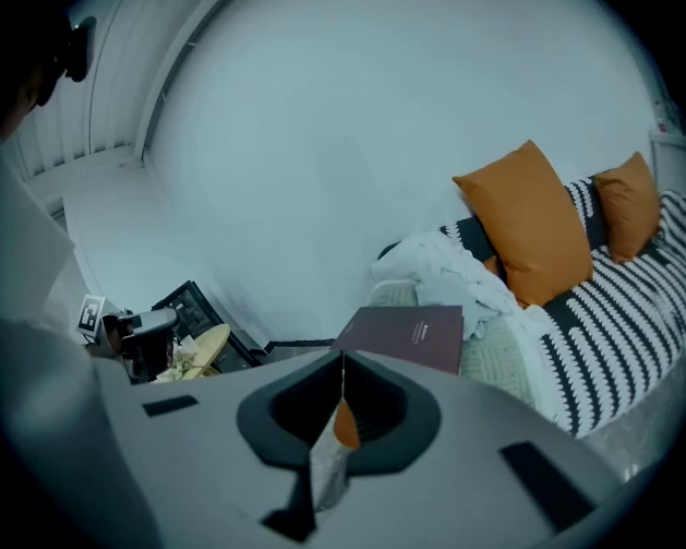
> The point at x=431, y=297: more than 600 millimetres from the lens or not?
No.
> Please determine whether the book @ x=408, y=336 is closer to the camera than the point at x=202, y=275.
Yes.
> how far away is the point at x=465, y=172 from the camera in this shot
[mm] Just the number.
446
